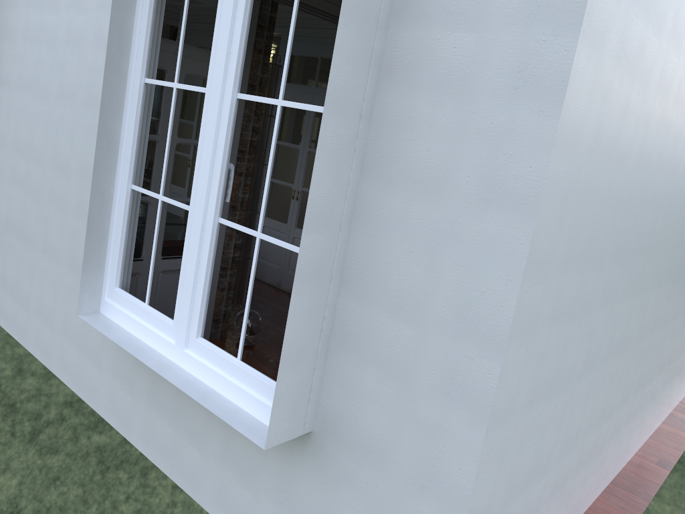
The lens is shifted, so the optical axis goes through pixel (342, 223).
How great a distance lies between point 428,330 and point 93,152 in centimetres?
246

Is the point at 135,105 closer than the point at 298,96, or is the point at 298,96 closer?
the point at 135,105

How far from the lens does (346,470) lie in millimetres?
2289

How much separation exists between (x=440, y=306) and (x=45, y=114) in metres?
3.17

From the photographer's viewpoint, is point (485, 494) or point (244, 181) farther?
point (244, 181)

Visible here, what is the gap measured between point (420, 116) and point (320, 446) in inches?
53.3

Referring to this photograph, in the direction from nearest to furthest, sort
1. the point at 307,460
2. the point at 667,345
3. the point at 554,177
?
1. the point at 554,177
2. the point at 307,460
3. the point at 667,345

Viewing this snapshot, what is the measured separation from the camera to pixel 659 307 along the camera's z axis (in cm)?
360

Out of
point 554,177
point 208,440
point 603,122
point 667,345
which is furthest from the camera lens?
point 667,345

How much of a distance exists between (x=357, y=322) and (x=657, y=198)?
66.5 inches

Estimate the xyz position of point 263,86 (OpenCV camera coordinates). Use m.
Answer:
(-0.62, -1.08, 4.65)

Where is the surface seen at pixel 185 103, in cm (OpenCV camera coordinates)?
(-111, -85, 420)

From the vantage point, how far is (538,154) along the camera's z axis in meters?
1.79

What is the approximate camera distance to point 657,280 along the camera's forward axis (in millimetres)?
3362

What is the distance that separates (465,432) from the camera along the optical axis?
1.96 meters

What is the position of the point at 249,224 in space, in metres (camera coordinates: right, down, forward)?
(-0.76, 0.01, 4.85)

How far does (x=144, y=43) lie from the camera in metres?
2.96

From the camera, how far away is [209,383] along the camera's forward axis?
8.58ft

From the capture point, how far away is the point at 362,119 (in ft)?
7.11

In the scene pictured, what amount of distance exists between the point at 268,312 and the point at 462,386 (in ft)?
13.2

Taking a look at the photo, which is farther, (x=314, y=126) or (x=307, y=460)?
(x=314, y=126)

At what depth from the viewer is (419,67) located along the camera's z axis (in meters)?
2.06

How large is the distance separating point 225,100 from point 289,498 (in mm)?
1713
